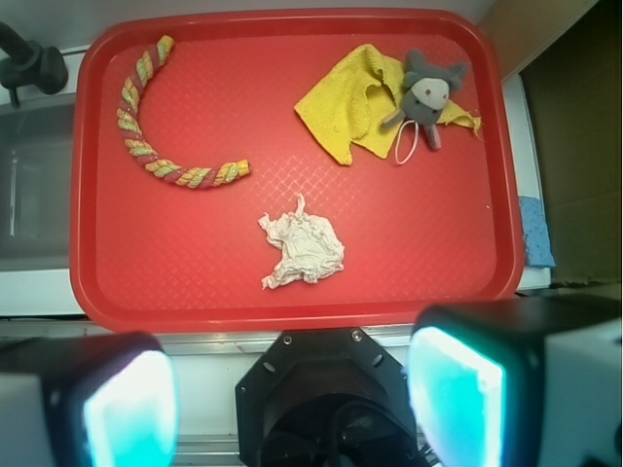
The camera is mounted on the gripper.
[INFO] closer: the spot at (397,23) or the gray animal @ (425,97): gray animal @ (425,97)
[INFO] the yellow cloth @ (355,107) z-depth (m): 0.291
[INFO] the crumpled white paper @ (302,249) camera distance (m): 0.276
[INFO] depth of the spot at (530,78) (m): 0.312
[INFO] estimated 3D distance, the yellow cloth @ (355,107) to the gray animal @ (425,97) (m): 0.061
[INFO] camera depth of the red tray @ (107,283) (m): 0.291
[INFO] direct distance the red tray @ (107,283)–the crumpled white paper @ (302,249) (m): 0.184
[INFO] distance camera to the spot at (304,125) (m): 0.306
